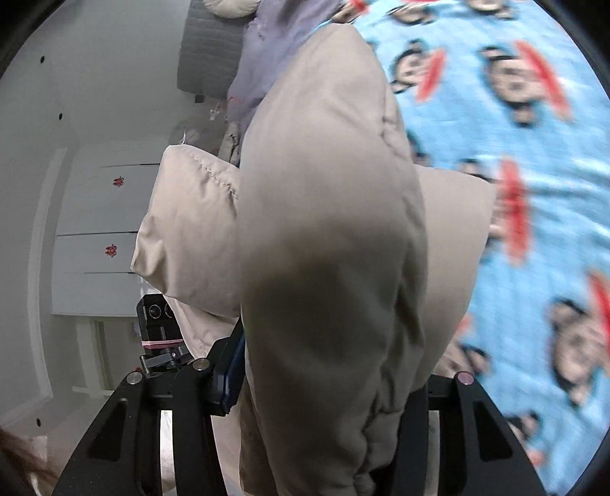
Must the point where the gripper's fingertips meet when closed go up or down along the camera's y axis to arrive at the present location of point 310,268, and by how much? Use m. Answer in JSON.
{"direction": "up", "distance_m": 0.035}

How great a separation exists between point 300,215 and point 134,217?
235.6cm

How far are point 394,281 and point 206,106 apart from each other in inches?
89.59

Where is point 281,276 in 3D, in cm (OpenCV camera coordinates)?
(-0.5, 0.4, 6.6)

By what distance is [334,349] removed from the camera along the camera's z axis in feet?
0.203

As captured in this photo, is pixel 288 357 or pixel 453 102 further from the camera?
pixel 453 102

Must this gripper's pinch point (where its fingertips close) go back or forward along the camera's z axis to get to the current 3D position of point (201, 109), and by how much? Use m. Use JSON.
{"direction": "forward", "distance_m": 1.527}

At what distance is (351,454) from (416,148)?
0.175 metres

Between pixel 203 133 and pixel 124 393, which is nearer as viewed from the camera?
pixel 124 393

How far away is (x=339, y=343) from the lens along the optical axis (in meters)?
0.062

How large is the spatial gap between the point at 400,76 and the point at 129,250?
238.8 centimetres

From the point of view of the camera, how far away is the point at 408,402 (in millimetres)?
61

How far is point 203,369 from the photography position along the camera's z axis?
7.9 centimetres

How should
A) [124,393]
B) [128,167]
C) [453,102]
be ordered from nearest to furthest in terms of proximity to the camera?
[124,393], [453,102], [128,167]

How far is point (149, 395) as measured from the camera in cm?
6.6

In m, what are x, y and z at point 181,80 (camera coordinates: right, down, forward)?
(-0.886, -1.345, 1.195)

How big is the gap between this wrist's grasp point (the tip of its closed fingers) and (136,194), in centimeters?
232.9

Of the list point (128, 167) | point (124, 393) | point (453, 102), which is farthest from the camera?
point (128, 167)

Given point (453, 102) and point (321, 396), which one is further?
point (453, 102)

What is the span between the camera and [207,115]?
1.704 metres

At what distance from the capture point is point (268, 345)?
65mm

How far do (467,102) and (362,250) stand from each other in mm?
130

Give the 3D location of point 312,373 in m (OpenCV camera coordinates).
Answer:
(0.003, 0.031, 0.061)

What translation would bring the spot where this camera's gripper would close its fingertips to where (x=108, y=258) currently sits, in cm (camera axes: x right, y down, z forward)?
(-185.5, -6.5, 158.5)

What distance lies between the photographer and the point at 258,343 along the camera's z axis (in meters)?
0.067

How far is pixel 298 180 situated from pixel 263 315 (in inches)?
1.59

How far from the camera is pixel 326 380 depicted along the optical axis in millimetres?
60
